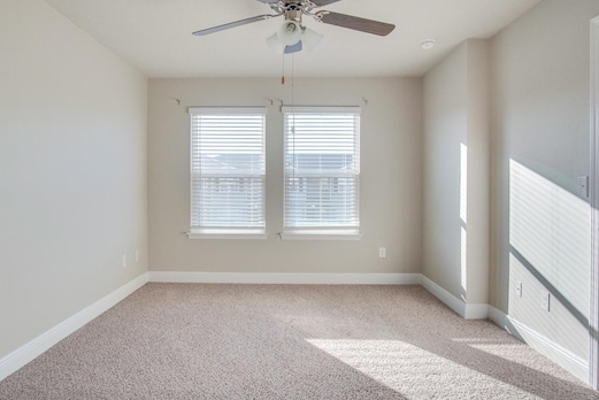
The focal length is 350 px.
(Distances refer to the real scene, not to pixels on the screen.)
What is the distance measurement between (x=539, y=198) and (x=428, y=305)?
1534 millimetres

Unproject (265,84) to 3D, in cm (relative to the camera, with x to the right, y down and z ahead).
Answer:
(-43, -142, 416)

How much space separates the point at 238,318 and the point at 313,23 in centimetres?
264

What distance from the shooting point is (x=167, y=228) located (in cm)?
421

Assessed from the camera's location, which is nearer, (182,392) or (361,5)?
(182,392)

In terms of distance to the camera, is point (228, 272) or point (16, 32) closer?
point (16, 32)

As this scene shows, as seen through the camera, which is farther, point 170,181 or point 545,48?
point 170,181

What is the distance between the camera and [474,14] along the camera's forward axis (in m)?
2.70

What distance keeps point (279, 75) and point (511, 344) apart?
11.3 feet

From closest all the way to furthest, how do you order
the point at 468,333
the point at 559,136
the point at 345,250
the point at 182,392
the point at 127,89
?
the point at 182,392
the point at 559,136
the point at 468,333
the point at 127,89
the point at 345,250

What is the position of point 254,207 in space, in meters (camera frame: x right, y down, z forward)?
(-0.56, 0.09, 4.24)

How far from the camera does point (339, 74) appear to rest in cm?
407

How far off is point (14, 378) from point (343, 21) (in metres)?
3.05

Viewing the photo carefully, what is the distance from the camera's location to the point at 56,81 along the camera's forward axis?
253 cm

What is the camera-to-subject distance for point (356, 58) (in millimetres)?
3558

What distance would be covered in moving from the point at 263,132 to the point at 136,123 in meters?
1.49

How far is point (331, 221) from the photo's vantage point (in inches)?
169

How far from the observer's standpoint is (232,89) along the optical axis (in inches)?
164

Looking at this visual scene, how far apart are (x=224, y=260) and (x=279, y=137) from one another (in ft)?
5.45

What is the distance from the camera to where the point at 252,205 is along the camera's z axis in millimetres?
4242

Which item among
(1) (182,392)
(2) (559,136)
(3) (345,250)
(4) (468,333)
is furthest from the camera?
(3) (345,250)

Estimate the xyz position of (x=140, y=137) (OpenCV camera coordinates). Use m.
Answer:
(-1.89, -0.75, 3.98)

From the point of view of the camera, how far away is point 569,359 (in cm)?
237
